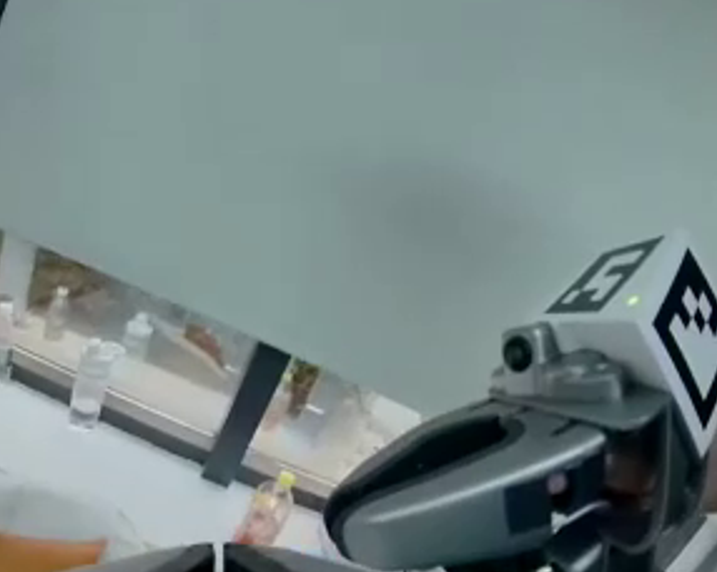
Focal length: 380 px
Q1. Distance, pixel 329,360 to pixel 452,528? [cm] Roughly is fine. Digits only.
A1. 66

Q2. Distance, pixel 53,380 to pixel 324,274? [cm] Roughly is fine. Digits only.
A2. 75

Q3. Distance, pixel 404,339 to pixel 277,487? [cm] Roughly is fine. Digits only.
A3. 39

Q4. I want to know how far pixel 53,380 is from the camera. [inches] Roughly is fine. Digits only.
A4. 29

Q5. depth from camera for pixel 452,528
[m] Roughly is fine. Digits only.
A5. 0.12

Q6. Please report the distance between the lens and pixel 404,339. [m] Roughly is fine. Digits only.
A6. 0.78

